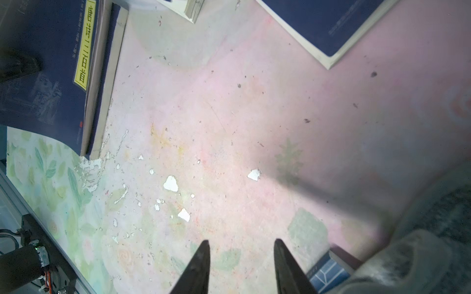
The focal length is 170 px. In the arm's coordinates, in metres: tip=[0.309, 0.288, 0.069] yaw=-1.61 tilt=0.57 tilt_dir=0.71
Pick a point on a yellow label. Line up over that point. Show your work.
Yellow label: pixel (81, 80)
Spot straight below the gripper: (261, 207)
Offset right in the picture ~ -0.219 m
Offset up in the picture ~ 0.122 m
Picture right, in the arm's axes = (cos(yaw), sin(yaw)) = (cos(-1.61), sin(-1.61)) = (-0.039, -0.999)
Picture up, in the arm's axes = (-sin(yaw), cos(yaw)) = (0.999, -0.039)
Move = offset right * picture right + offset up * picture up = -0.219 * (-0.039, -0.999) + 0.122 * (0.999, -0.039) = (0.130, 0.214) m
Goal = tip + move = (0.309, 0.288) + (0.130, 0.214) = (0.439, 0.502) m
Distance to move = sqrt(0.130**2 + 0.214**2) = 0.250 m
Lined up before the move (within 0.02 m)? 0.250 >= 0.02, so no
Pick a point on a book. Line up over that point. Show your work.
Book: pixel (327, 25)
Spot straight below the gripper: (261, 207)
Offset right in the picture ~ 0.045 m
Offset up in the picture ~ 0.124 m
Picture right, in the arm's axes = (cos(yaw), sin(yaw)) = (cos(-1.61), sin(-1.61)) = (-0.039, -0.999)
Picture up, in the arm's axes = (-sin(yaw), cos(yaw)) = (0.999, -0.039)
Move = offset right * picture right + offset up * picture up = 0.045 * (-0.039, -0.999) + 0.124 * (0.999, -0.039) = (0.122, -0.050) m
Goal = tip + move = (0.309, 0.288) + (0.122, -0.050) = (0.431, 0.238) m
Distance to move = sqrt(0.122**2 + (-0.050)**2) = 0.132 m
Lined up before the move (within 0.02 m)? 0.132 >= 0.02, so no
